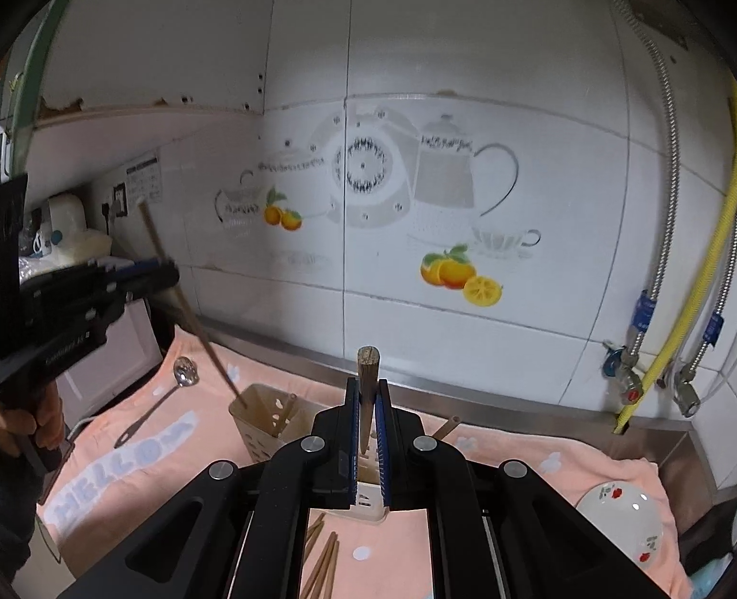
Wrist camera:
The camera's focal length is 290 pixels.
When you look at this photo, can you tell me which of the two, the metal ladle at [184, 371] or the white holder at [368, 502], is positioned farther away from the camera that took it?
the metal ladle

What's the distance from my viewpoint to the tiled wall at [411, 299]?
36.3 centimetres

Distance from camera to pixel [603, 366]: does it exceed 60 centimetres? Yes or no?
no

